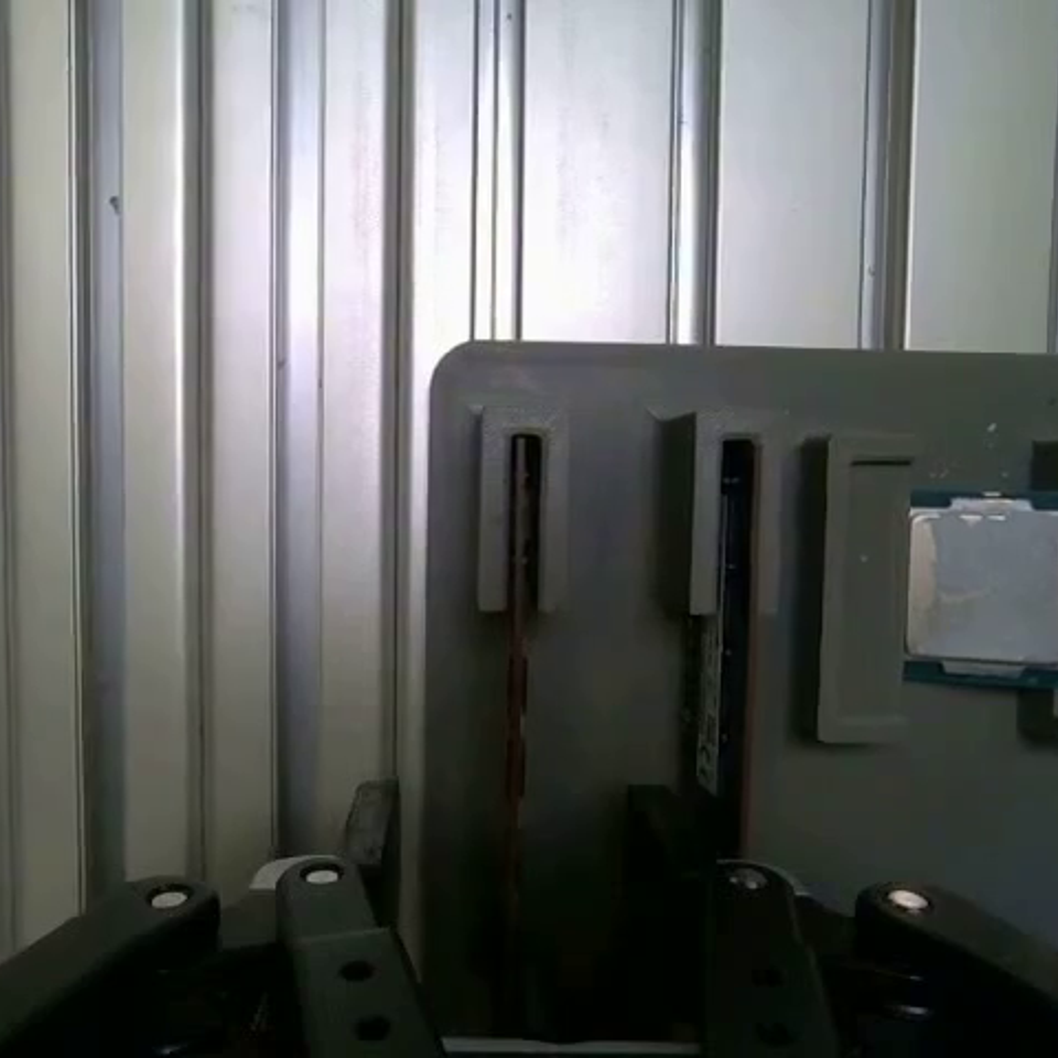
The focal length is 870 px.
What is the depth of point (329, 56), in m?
0.171
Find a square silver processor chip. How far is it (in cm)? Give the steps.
Location: (1003, 611)
Edge pixels: (999, 682), (1007, 497)
Size in pixels = sqrt((1007 - 999)^2 + (682 - 497)^2) = 185 px
True size ≈ 3.5 cm
Distance = focal length * true size / size in pixels = 870 * 3.5 / 185 = 16.5 cm
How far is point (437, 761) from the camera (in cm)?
17.2
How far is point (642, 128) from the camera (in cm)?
17.3
